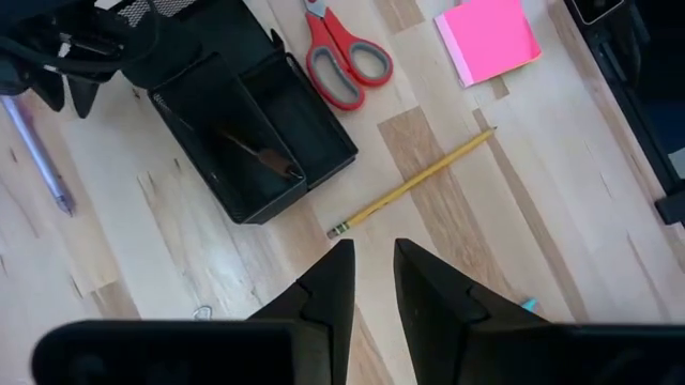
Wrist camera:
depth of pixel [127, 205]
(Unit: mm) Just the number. 305
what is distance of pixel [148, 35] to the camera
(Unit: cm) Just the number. 22.8
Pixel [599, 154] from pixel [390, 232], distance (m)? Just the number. 0.224
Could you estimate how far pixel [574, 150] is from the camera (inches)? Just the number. 13.3
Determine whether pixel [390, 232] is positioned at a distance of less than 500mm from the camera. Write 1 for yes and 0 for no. 1
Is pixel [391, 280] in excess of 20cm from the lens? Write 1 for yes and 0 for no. 1
